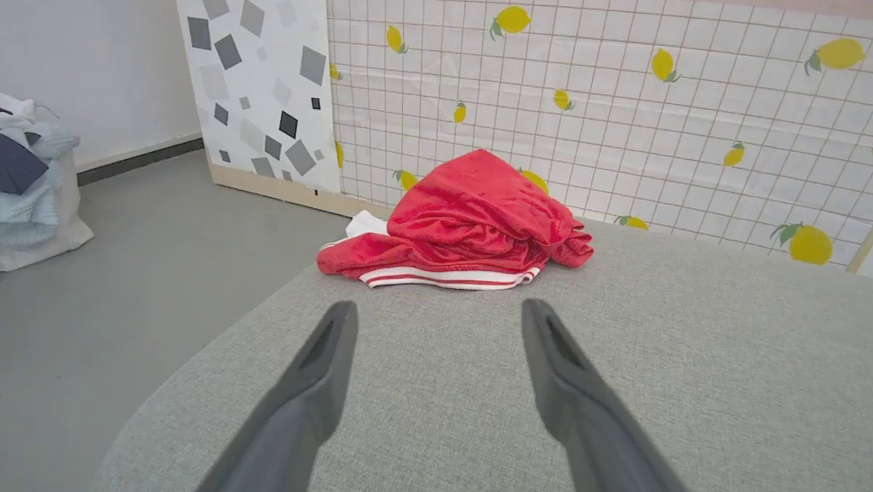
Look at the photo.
- The red garment at (478,227) — real length in cm? Reply in plain English.
- Estimated 22.8 centimeters.
- Give your best guess for how wide the red garment at (478,227) is. Measure in cm. Reply in plain English.
- That'd be about 11.3 centimeters.
- Find the depth of the red garment at (478,227). Measure in cm. Reply in plain English.
- 35.3 centimeters.
